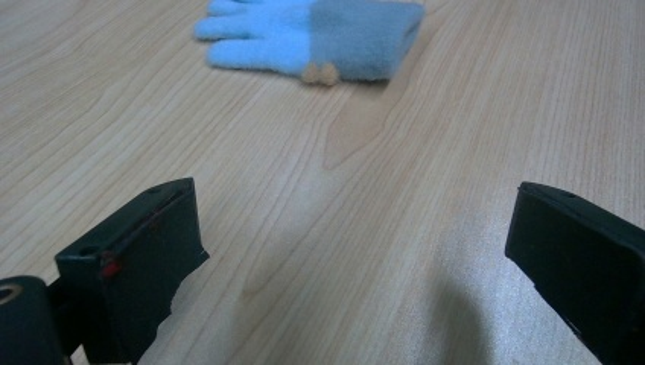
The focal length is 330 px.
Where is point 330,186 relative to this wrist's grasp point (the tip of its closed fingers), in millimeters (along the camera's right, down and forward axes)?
(-7, -5, 19)

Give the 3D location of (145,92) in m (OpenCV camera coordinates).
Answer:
(-0.092, -0.047, 0.171)

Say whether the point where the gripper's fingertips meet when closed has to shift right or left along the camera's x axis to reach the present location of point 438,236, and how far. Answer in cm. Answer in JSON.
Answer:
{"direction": "right", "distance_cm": 3.1}

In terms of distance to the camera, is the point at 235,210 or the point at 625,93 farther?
the point at 625,93

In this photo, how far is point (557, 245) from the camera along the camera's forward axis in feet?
0.240

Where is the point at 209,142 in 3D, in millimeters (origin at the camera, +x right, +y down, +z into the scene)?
(-50, -18, 149)

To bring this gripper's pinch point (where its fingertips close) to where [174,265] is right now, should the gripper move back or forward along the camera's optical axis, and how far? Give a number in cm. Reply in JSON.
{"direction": "back", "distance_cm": 3.3}

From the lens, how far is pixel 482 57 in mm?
174

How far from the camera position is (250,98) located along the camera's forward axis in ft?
0.538

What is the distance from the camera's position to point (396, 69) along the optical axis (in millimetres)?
171

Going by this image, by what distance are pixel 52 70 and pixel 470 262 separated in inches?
9.24

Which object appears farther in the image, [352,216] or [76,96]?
[76,96]

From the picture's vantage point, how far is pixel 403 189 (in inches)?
5.08

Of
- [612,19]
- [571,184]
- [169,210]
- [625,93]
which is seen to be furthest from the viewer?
[612,19]

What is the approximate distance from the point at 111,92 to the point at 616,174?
0.774ft

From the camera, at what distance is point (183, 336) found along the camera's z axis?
103 mm

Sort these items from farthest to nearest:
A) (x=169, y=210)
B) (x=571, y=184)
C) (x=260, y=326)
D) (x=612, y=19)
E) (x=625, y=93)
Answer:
(x=612, y=19) > (x=625, y=93) > (x=571, y=184) > (x=260, y=326) > (x=169, y=210)

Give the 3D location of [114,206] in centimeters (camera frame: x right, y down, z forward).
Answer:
(-8.3, 1.0, 13.2)

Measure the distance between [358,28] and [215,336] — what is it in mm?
148

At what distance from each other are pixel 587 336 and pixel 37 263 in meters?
0.168

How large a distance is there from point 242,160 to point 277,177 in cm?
1.8

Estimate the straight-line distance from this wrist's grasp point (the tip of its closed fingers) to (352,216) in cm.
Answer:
1.3

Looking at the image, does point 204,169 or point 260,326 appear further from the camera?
point 204,169

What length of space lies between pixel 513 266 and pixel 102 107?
19.6 cm

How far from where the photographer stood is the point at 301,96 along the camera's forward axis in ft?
0.533

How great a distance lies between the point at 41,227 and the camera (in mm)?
129

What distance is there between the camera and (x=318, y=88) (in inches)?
6.51
